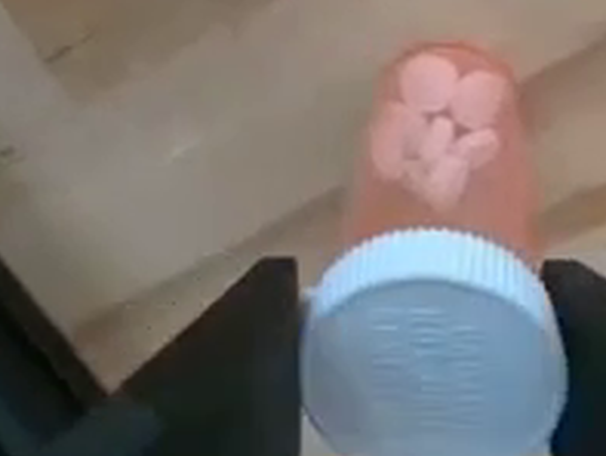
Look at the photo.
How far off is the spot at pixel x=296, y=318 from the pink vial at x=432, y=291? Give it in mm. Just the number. 13
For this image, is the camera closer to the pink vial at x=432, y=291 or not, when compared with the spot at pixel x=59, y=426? yes
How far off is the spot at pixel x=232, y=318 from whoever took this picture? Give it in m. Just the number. 0.090
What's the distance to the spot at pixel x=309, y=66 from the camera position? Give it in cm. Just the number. 15.9
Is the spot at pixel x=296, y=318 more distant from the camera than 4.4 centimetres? yes
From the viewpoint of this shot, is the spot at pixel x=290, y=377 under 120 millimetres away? yes
